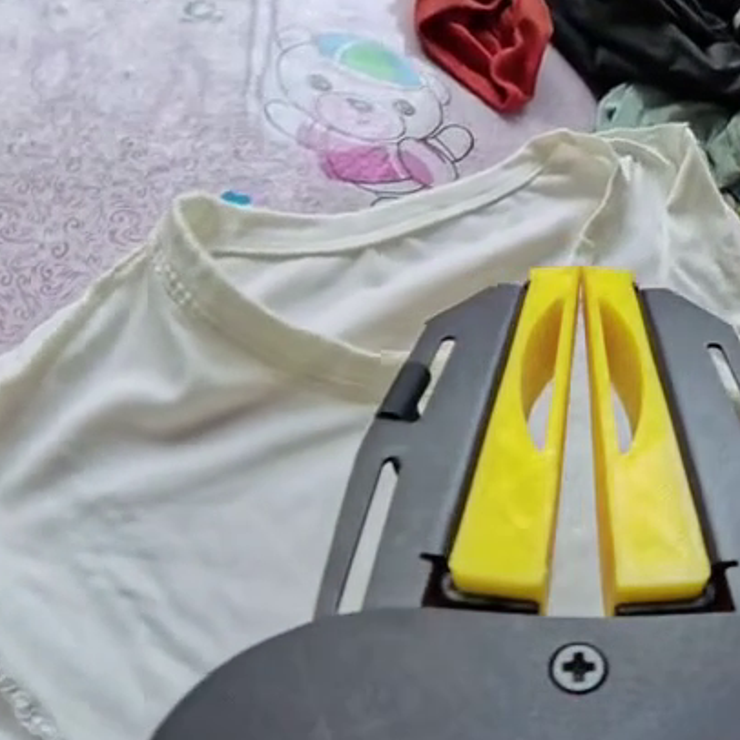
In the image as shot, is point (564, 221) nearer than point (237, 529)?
No

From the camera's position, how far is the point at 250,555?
259 millimetres

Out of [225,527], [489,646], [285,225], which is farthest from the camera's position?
[285,225]

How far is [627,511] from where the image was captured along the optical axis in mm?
67

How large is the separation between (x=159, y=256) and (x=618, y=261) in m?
0.349

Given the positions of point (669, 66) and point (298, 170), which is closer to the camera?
point (298, 170)

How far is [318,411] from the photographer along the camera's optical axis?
0.955 ft

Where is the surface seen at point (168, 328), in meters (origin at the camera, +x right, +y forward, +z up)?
(-0.107, 0.270, 0.018)

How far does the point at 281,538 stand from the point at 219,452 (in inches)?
2.06

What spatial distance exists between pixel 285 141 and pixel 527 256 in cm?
20.1

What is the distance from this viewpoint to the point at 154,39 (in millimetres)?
346

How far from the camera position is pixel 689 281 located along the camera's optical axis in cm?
39.2

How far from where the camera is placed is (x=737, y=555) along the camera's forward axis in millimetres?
56

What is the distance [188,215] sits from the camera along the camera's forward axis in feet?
0.962

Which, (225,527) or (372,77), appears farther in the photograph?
(372,77)

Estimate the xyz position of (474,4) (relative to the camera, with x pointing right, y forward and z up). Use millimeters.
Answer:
(85, 447, 381)

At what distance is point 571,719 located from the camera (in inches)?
1.80

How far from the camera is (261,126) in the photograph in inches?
13.85

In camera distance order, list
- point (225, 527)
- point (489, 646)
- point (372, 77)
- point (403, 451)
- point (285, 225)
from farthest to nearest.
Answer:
1. point (372, 77)
2. point (285, 225)
3. point (225, 527)
4. point (403, 451)
5. point (489, 646)

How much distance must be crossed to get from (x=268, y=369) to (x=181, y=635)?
5.53 inches

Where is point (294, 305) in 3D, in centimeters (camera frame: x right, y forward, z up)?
(-4.6, 31.4, 3.7)

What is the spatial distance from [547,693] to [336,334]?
0.268 meters

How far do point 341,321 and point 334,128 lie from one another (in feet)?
0.543
